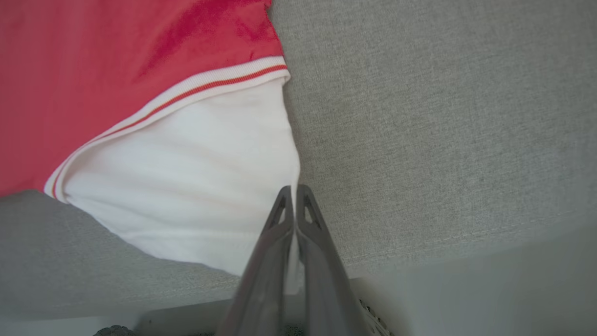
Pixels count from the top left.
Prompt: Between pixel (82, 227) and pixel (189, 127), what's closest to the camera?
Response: pixel (189, 127)

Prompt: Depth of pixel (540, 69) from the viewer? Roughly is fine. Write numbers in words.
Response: one hundred forty-two millimetres

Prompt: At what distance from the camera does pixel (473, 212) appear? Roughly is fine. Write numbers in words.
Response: one hundred fifty-two millimetres

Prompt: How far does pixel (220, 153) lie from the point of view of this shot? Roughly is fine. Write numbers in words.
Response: one hundred fifty millimetres

